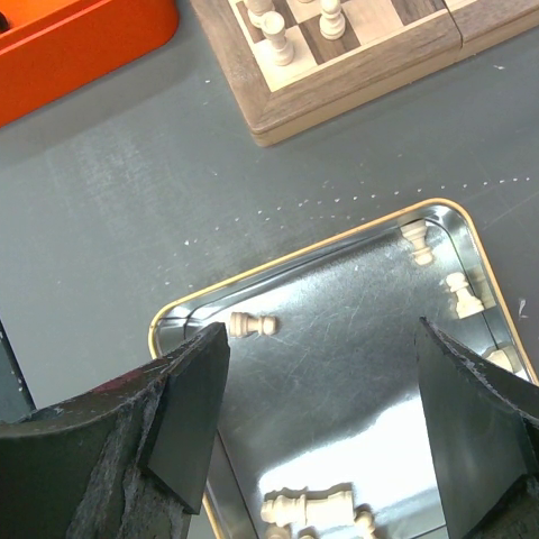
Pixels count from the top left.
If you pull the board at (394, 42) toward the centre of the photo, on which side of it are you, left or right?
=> Left
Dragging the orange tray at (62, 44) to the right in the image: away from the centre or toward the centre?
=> Toward the centre
